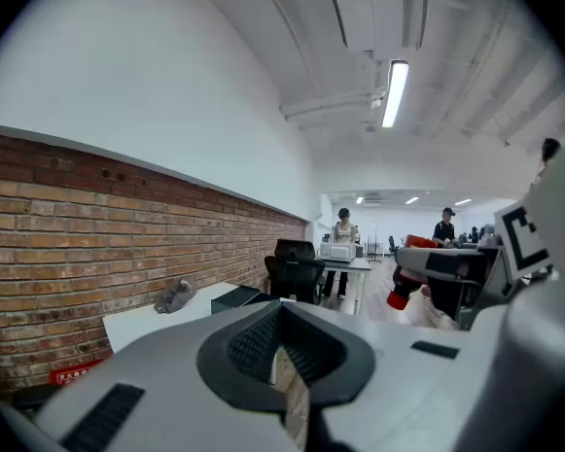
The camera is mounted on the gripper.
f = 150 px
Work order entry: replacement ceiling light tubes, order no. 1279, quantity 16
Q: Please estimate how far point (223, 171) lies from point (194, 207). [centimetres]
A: 29 cm.
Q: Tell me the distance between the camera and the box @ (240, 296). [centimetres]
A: 67 cm.
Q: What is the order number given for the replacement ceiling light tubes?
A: The order number given is 1279.
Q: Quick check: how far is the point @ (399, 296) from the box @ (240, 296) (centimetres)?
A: 68 cm.
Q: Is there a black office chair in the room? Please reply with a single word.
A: Yes
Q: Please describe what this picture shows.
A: The picture shows a wide-angle view of a white-ceilinged workspace with a partly brick wall on the left, a dark gripper in the foreground, and people, a desk and an office chair further back.
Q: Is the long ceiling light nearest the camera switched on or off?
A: Switched on
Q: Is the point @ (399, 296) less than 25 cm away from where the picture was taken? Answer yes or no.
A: Yes.
